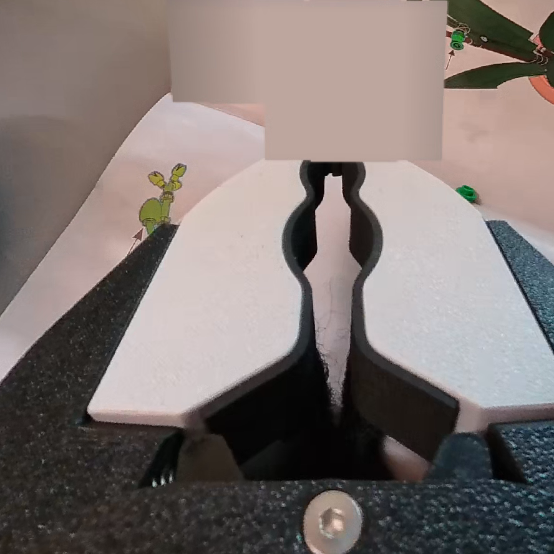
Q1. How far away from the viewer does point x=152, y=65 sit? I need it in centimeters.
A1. 20 cm

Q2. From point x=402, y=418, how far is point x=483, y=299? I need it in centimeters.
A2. 2 cm

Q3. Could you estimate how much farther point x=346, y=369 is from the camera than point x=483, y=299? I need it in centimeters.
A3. 8 cm

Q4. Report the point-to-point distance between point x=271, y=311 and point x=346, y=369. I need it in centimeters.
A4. 8 cm

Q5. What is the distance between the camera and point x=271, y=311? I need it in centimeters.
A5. 8 cm

